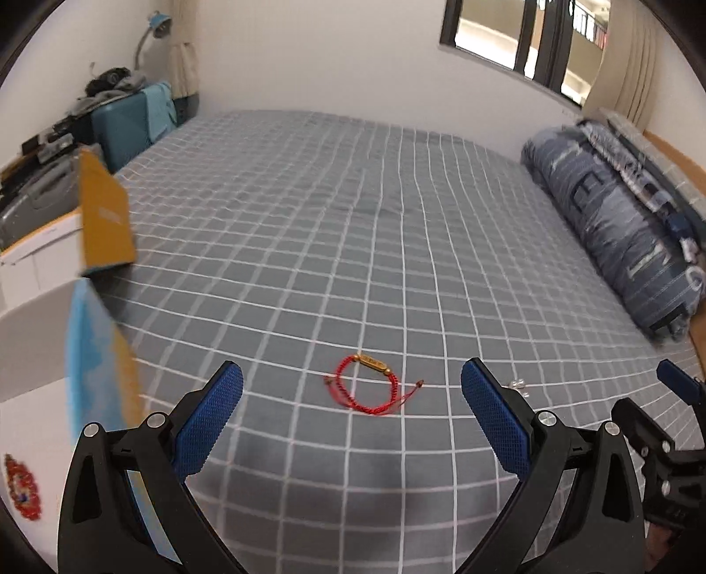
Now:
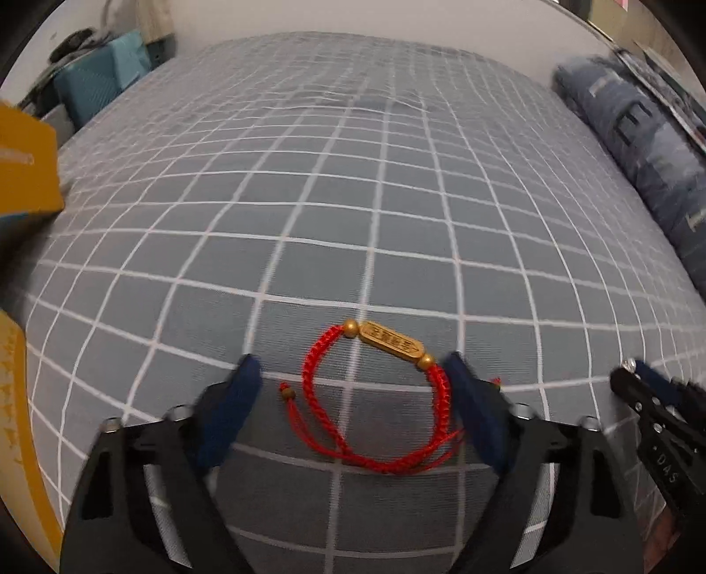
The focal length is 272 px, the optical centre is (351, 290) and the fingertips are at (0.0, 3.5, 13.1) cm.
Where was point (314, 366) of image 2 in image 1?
[340, 371]
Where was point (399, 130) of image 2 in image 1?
[383, 238]
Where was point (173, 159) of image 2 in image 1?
[237, 246]
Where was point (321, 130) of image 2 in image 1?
[333, 238]
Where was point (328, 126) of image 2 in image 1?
[337, 232]
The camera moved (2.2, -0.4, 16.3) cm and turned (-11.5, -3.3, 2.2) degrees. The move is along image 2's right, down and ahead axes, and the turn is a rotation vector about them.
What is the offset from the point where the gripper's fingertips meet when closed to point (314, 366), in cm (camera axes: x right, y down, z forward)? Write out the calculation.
In image 1: (340, 371)
Lens distortion: too large to triangulate
Estimated depth ≈ 10.5 cm
Right of the camera = (x − centre x) × depth / focal length = (314 − 351) × 10.5 / 272 = -1.4 cm
Down from the camera = (y − centre y) × depth / focal length = (366 − 290) × 10.5 / 272 = 2.9 cm
Offset = (right, down, depth) − fingertips = (-1.4, 2.9, 10.5) − (0.0, 3.5, 13.1) = (-1.4, -0.6, -2.6) cm
If I closed now, would that point be between the fingertips? maybe
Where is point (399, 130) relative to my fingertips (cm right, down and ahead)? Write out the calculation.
In image 1: (383, 238)
Lens distortion: too large to triangulate
Estimated depth ≈ 26.1 cm
Right of the camera ≈ 5.4 cm
Down from the camera ≈ -17.7 cm
Offset = (right, down, depth) − fingertips = (5.4, -17.7, 26.1) − (0.0, 3.5, 13.1) = (5.4, -21.2, 13.0) cm
If I closed now, would that point be between the fingertips? no
